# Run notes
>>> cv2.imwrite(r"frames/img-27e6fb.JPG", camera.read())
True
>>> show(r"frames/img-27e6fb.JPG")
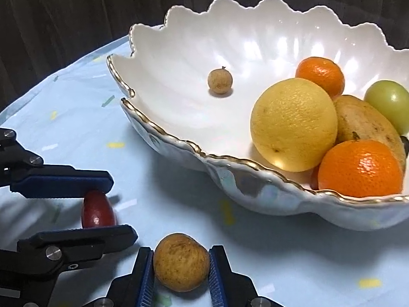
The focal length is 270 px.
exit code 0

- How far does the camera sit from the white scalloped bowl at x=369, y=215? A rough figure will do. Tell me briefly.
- The depth is 8 cm.
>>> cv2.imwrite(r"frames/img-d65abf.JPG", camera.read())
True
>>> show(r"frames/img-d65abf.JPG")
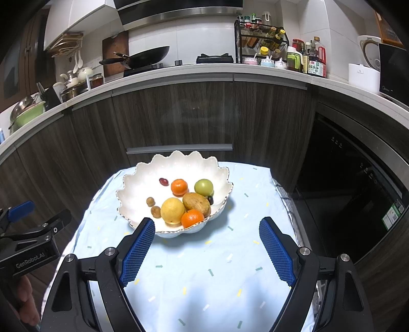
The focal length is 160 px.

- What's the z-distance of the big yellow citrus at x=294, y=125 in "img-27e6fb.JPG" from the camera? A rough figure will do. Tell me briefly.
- Its depth is about 13 cm.
